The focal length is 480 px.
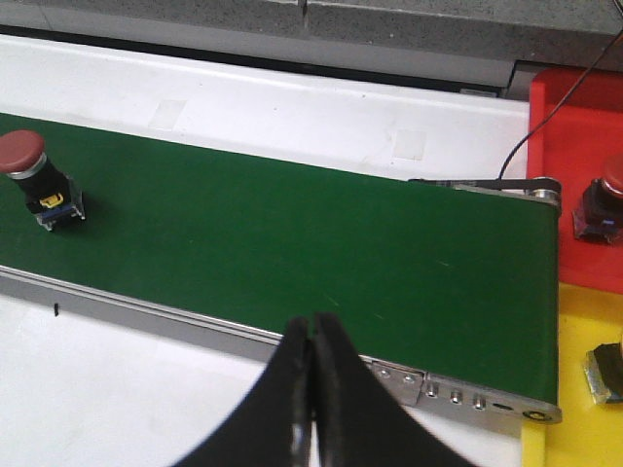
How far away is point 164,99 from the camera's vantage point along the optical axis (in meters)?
0.565

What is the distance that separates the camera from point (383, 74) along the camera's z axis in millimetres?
550

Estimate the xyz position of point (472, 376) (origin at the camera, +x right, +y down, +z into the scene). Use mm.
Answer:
(99, 93, 291)

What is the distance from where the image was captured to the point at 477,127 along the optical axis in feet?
1.639

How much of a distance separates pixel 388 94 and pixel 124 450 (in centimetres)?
42.5

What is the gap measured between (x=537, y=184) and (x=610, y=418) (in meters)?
0.172

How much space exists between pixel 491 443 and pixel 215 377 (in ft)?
0.674

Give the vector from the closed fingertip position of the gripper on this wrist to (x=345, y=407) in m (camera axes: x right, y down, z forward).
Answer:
(0.003, -0.003, -0.041)

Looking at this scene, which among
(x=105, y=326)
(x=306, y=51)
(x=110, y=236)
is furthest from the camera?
(x=306, y=51)

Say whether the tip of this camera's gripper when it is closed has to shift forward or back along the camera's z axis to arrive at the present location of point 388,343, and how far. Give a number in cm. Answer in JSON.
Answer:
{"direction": "forward", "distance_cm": 19.0}

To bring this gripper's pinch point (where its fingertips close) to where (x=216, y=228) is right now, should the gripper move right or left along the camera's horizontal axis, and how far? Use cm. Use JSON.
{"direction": "left", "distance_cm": 7.4}

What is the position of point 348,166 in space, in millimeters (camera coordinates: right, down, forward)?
(40, -56, 485)

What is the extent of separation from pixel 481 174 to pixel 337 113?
16.7 cm

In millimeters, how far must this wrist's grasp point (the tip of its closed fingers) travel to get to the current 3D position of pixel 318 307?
210

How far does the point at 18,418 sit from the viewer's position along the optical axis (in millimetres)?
368

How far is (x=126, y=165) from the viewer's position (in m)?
0.414

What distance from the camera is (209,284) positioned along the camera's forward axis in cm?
34.1

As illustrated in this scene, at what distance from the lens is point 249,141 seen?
0.516 m

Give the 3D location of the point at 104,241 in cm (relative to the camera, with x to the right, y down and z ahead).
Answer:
(-15.6, 1.5, 37.0)

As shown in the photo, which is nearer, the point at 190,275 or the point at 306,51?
the point at 190,275

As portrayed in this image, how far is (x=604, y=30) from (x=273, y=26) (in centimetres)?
31.9

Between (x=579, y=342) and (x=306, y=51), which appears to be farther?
(x=306, y=51)

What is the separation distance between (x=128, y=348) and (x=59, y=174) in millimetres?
148

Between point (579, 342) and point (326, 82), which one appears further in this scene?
point (326, 82)

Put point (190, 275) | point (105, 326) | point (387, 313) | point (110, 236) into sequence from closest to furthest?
point (387, 313), point (190, 275), point (110, 236), point (105, 326)

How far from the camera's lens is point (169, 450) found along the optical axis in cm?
34.8

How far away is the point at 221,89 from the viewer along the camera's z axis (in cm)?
56.7
